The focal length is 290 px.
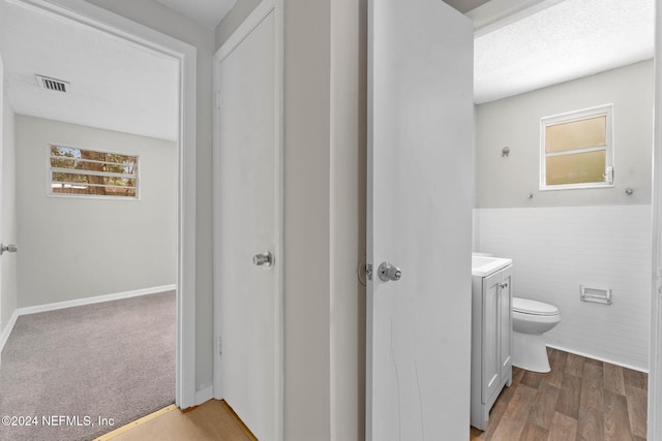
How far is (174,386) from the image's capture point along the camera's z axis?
1943mm

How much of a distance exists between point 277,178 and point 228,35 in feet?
3.49

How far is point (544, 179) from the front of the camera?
2.74 metres

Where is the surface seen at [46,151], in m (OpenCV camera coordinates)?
(-3.46, -0.84, 3.54)

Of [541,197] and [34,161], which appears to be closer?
[541,197]

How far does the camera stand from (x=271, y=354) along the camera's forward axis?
1.30 meters

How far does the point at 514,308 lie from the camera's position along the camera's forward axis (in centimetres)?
228

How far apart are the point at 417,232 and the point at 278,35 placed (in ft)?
3.16

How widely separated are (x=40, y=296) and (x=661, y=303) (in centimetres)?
519

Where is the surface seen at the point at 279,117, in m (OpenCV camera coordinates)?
(-0.21, -0.42, 1.18)

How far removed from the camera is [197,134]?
175cm

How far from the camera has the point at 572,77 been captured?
2.52 metres

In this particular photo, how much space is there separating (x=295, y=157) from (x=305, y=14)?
0.50 m

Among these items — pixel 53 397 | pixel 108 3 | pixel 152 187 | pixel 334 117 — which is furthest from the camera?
pixel 152 187

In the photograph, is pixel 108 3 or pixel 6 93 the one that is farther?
pixel 6 93

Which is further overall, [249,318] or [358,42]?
[249,318]

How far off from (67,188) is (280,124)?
160 inches

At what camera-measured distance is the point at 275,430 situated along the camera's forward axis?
1.22 meters

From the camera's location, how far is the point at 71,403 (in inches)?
70.0

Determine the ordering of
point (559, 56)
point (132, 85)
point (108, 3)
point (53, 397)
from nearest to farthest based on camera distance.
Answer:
point (108, 3)
point (53, 397)
point (559, 56)
point (132, 85)

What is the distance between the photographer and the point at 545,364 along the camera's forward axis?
7.24ft

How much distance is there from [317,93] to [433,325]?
0.96m

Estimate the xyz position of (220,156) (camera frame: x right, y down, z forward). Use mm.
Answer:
(-664, -387, 1756)
